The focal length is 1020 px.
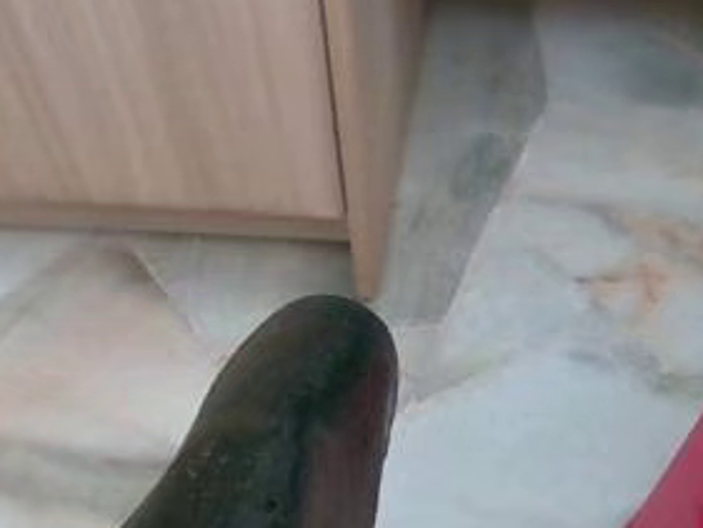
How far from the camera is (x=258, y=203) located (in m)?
0.740

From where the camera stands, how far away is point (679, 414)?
0.711 metres

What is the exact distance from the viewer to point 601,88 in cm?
96.2

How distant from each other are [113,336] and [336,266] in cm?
17.4

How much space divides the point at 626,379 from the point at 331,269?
24.9 centimetres

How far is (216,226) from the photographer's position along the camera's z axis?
79.1cm

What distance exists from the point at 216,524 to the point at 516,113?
0.905m

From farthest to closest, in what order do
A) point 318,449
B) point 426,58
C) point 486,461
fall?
1. point 426,58
2. point 486,461
3. point 318,449

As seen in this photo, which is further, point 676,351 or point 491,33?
point 491,33

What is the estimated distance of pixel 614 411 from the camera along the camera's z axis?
2.351ft

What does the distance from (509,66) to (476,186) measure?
17.1 centimetres

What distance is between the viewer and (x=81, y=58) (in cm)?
66.5

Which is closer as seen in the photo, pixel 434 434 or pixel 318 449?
pixel 318 449

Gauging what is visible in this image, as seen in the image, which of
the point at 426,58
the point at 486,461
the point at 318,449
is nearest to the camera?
the point at 318,449

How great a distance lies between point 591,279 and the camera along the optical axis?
80.3 centimetres

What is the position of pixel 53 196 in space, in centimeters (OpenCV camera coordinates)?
(-20.5, -4.5, 76.8)

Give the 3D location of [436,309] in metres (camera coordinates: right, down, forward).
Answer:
(0.067, 0.036, 0.794)

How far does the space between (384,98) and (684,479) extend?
364 mm

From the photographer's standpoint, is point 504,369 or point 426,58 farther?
point 426,58

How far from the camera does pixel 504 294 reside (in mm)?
800

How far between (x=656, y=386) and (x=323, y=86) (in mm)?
323

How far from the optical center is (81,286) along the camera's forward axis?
83.2cm

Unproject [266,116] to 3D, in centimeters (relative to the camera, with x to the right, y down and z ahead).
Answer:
(-5.1, -9.2, 67.4)
